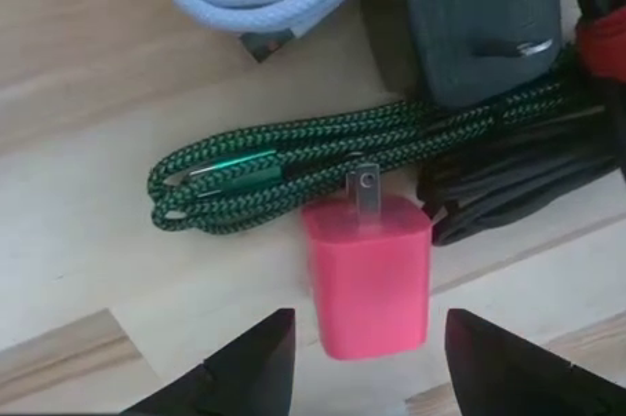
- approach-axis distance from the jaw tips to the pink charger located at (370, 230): 0.016 metres.
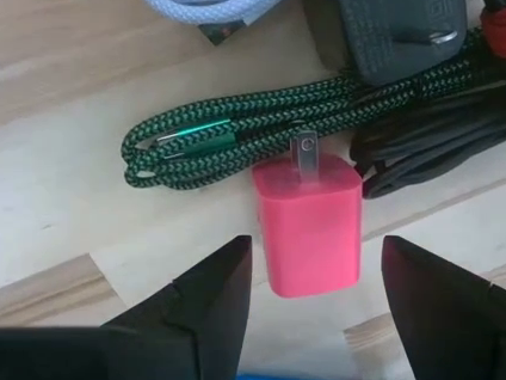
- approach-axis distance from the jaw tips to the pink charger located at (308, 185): 0.017 metres.
